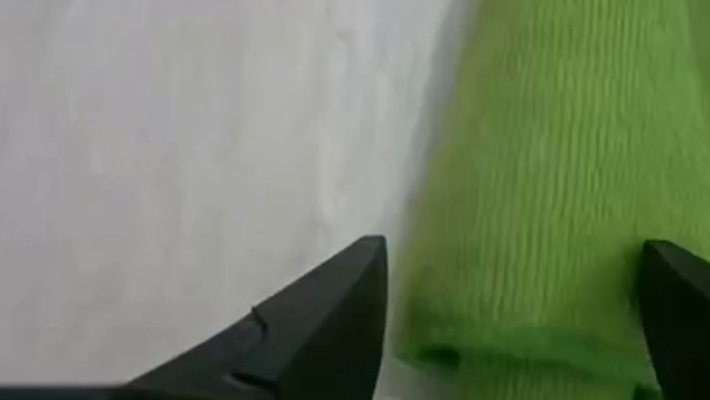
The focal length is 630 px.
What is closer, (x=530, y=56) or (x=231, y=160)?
(x=530, y=56)

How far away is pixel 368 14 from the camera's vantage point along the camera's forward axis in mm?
173

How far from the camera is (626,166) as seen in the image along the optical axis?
11.5 centimetres

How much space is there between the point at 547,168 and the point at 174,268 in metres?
0.082

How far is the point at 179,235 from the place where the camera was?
0.478 ft

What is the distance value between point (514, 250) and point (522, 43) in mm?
45

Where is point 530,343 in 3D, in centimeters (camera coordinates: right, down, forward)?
(3.1, 2.5, 10.8)

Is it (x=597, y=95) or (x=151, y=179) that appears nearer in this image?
(x=597, y=95)

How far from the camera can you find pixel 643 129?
0.383ft

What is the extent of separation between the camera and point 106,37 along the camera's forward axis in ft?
0.529

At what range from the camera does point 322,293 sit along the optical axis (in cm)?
8.4

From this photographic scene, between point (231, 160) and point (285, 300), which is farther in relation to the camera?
point (231, 160)

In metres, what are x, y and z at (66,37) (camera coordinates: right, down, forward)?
(-0.068, -0.039, 0.160)

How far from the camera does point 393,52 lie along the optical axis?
0.554ft

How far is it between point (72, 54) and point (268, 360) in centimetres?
12.0

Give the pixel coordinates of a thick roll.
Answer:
[564, 131]

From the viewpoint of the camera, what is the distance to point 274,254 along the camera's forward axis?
0.146m
